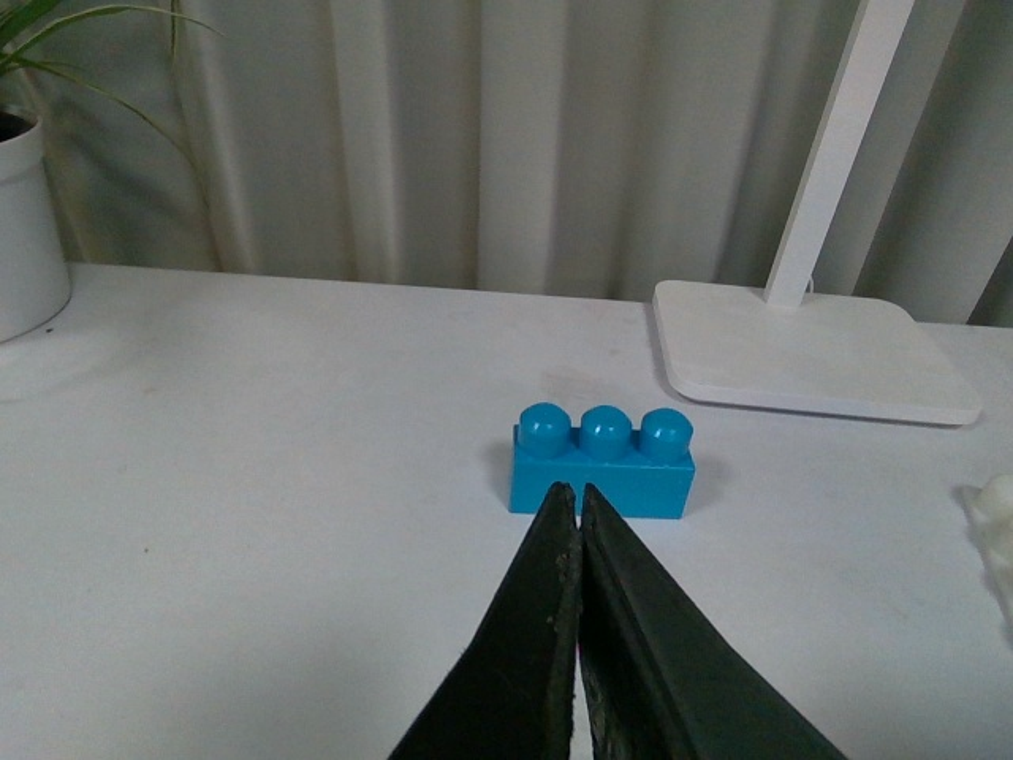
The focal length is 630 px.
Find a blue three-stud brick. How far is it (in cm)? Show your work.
Location: (602, 461)
Opposite edges: (513, 457), (694, 464)
Apparent span = √((694 - 513)² + (464 - 457)²) = 181 px
Real span ≈ 9.7 cm
Depth = focal length · real span / apparent span = 630 · 9.7 / 181 = 33.8 cm
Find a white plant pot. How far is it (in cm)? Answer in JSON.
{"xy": [29, 222], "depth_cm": 47.2}
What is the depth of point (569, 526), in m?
0.09
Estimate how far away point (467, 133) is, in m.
0.59
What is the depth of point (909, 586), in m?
0.33
